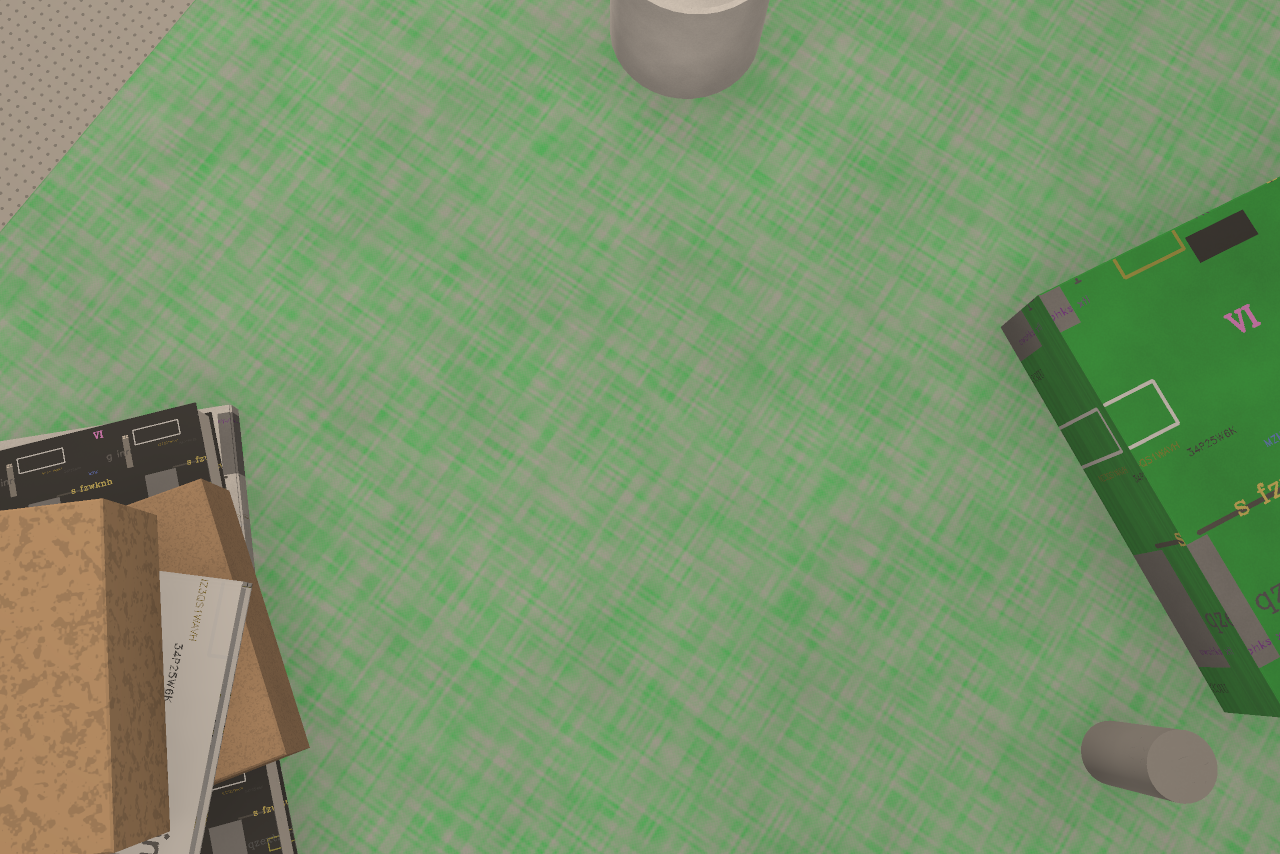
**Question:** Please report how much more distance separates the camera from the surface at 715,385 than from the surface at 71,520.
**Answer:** Approximately 15.5 cm.

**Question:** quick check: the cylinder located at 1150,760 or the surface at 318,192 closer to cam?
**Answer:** The cylinder located at 1150,760.

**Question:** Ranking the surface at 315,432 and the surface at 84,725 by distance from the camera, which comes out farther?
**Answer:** The surface at 315,432.

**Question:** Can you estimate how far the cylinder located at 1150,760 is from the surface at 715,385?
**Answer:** Approximately 25.7 cm.

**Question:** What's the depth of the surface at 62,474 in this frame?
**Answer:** Approximately 51.4 cm.

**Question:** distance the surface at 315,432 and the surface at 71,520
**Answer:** Approximately 15.6 cm.

